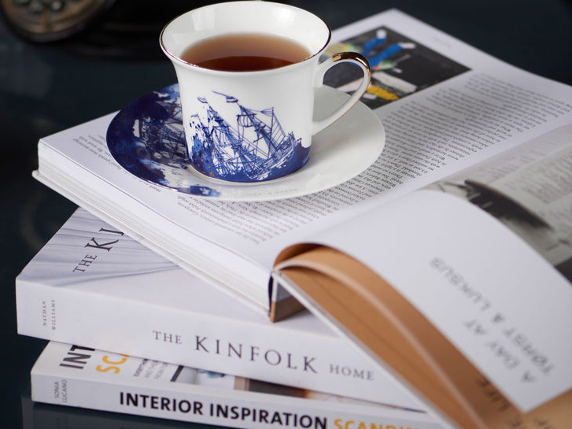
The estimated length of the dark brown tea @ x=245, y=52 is 0.071 m.
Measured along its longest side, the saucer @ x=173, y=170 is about 0.154 m.
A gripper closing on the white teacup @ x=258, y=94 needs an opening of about 0.097 m.
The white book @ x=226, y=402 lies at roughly 0.813 m from the camera.
